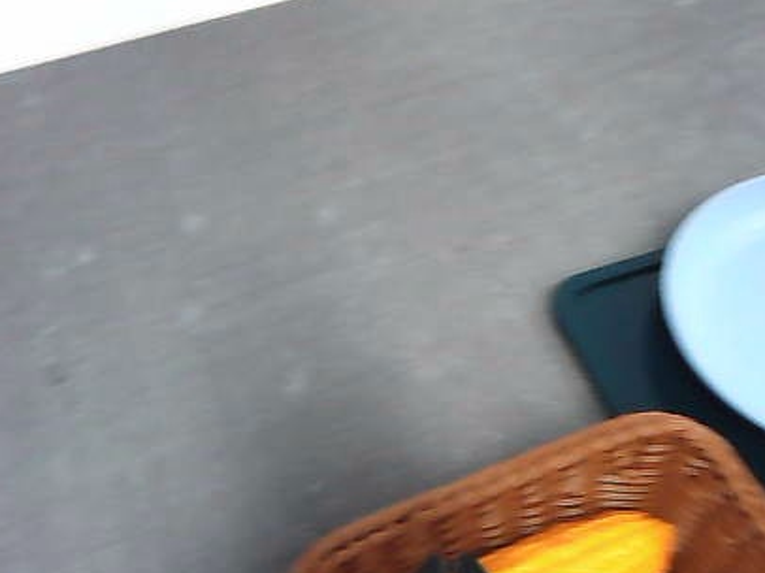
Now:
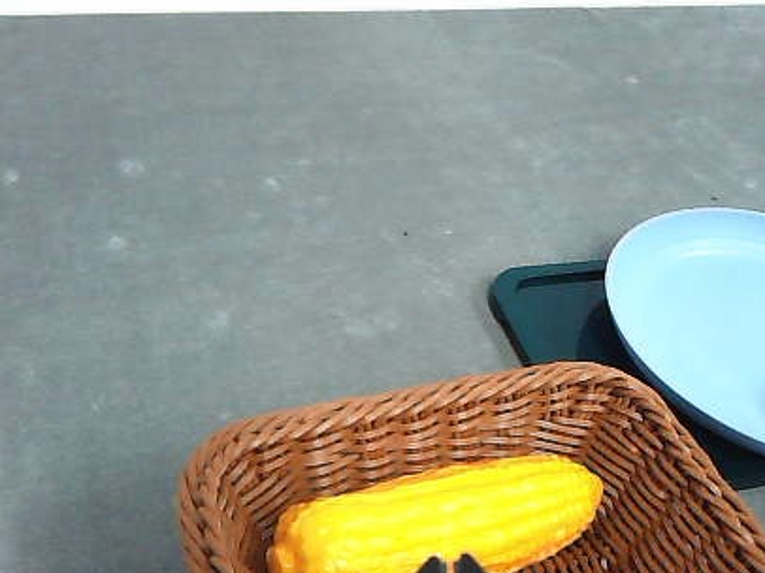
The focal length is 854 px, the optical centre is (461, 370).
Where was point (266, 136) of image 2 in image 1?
[313, 159]
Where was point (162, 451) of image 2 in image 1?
[265, 533]
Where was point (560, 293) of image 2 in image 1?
[621, 294]
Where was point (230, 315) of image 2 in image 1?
[306, 376]
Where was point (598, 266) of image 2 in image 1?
[657, 259]
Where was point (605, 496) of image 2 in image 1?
[679, 539]
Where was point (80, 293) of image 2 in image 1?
[167, 375]
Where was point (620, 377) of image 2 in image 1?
[681, 427]
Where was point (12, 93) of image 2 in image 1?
[69, 157]
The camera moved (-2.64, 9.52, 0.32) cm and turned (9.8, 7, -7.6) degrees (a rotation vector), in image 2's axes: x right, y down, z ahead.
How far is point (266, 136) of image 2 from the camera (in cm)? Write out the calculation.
In image 1: (313, 159)
Lens distortion: small
Without the rotation = (313, 159) rotated by (-9.8, -7, 7.6) degrees = (229, 281)
Parallax in y = 281 - 136 = 145 px
Pixels from centre = 281 - 370 = -89 px
Depth = (focal length × move down - pixels from centre × move ahead) / parallax = (854 × 9.52 - (-89) × 0.32) / 145 = (8130.08 - (-28.48)) / 145 = 8158.56 / 145 = 56.3 cm
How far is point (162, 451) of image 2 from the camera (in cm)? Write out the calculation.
In image 1: (265, 533)
Lens distortion: small
Without the rotation = (265, 533) rotated by (-9.8, -7, 7.6) degrees = (107, 663)
Parallax in y = 663 - 451 = 212 px
Pixels from centre = 663 - 370 = 293 px
Depth = (focal length × move down - pixels from centre × move ahead) / parallax = (854 × 9.52 - 293 × 0.32) / 212 = (8130.08 - 93.76) / 212 = 8036.32 / 212 = 37.9 cm
